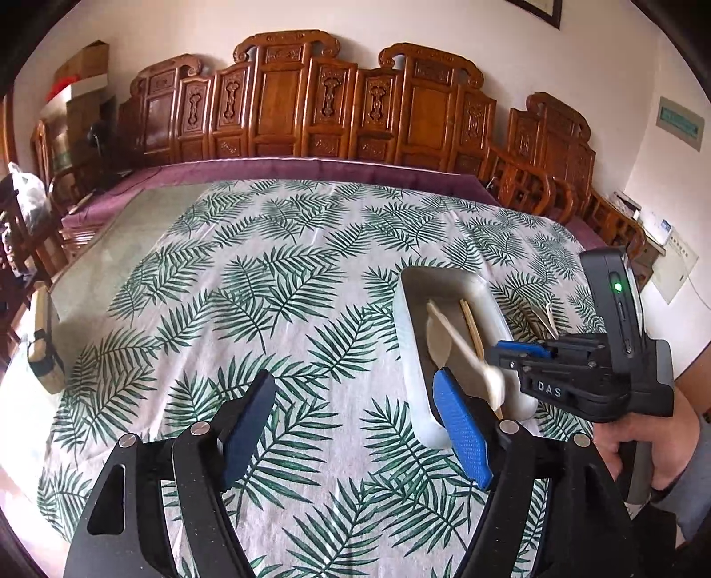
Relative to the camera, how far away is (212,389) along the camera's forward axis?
24.2cm

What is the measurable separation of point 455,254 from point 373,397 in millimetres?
315

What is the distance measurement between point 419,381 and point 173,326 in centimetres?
29.3

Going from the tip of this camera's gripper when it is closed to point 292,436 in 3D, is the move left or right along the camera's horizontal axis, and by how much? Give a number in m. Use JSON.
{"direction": "left", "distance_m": 0.057}

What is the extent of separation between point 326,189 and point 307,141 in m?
0.71

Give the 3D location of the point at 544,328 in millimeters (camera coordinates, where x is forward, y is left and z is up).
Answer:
(356, -298, -40)

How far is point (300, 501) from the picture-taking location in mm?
182

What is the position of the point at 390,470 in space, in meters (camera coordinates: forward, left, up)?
(0.210, -0.032, -0.150)

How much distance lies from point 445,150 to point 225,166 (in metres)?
1.01

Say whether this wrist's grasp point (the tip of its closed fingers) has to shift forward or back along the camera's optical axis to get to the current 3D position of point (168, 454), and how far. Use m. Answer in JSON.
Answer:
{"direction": "back", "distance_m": 0.064}

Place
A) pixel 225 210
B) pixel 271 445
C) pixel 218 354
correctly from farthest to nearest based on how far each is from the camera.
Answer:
pixel 225 210, pixel 218 354, pixel 271 445

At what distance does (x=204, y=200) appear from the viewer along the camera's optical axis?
1.721 feet

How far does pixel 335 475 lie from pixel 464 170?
1.37m

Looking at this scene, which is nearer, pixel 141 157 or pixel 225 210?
pixel 225 210

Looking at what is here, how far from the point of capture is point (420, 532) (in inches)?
6.62

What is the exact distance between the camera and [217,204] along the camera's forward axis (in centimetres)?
51.2

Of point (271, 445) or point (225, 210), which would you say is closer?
point (271, 445)

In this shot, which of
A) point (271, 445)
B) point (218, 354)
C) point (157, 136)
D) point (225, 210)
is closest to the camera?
point (271, 445)

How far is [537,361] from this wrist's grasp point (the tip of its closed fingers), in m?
0.14

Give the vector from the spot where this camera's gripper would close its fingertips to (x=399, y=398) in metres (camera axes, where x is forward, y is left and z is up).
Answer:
(0.133, -0.046, -0.062)

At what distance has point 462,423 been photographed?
0.09 m

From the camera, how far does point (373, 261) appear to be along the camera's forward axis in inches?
16.37

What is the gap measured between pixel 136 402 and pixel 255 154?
1242mm

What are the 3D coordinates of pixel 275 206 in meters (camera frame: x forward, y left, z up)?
(0.517, 0.162, 0.196)

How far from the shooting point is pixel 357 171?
100.5 centimetres

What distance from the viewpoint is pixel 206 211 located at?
490 mm

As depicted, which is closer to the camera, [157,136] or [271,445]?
[271,445]
